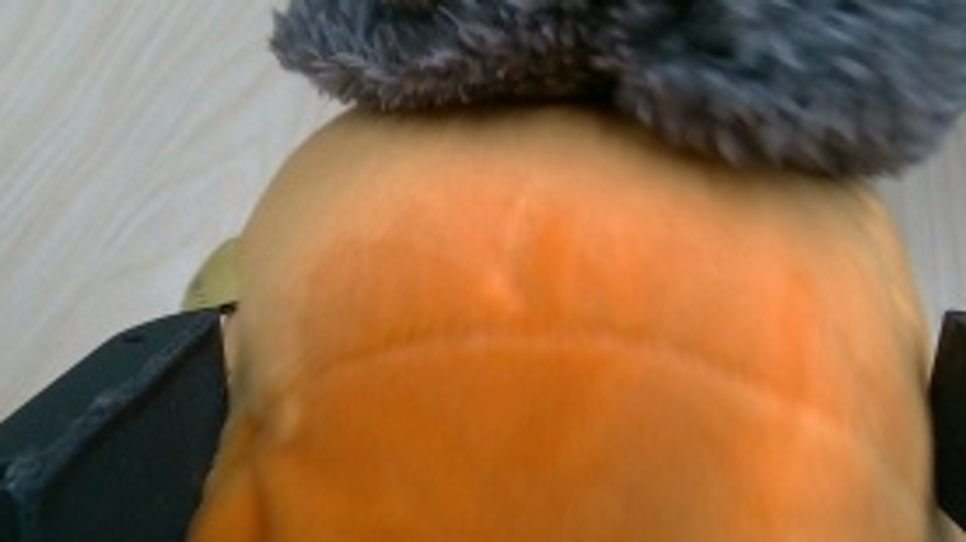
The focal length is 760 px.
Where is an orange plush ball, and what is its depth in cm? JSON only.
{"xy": [572, 501], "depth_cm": 7.2}
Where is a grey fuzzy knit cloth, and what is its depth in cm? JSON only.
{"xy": [747, 1], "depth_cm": 7.5}
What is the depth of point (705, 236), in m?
0.079
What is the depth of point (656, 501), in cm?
7.1
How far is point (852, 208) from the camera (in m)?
0.091
